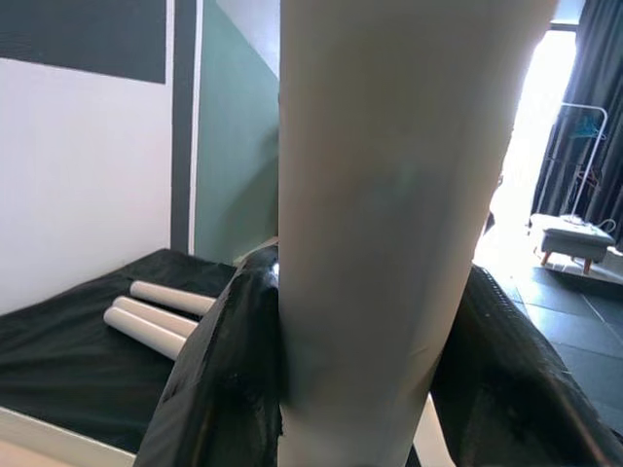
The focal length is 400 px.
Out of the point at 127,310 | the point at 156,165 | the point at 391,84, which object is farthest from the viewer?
the point at 156,165

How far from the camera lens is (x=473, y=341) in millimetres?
61

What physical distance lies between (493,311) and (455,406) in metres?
0.017

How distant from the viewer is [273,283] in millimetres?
71

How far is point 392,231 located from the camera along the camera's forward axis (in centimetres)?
5.4

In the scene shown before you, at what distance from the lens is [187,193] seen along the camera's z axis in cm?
91.4

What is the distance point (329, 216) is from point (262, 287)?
2.2cm

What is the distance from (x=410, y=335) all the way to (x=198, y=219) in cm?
95.8

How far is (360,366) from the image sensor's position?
64 millimetres

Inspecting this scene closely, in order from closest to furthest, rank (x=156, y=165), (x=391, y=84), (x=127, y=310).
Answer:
(x=391, y=84), (x=127, y=310), (x=156, y=165)

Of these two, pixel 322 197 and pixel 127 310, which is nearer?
pixel 322 197

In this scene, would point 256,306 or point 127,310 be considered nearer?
point 256,306

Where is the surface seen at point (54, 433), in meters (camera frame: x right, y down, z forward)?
(-0.247, 0.193, 0.378)

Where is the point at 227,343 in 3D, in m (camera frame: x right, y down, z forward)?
(-0.013, 0.017, 0.059)

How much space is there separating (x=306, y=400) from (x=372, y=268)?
0.103 feet

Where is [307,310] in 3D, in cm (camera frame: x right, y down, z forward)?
(-0.1, 1.2, 6.2)

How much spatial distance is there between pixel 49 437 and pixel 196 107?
70.0 cm

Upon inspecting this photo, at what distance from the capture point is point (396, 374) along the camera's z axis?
2.56 inches

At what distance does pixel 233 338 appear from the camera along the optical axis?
0.060 m

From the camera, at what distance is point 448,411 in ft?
0.223

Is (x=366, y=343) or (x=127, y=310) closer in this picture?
(x=366, y=343)

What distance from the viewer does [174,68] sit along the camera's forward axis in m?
0.812
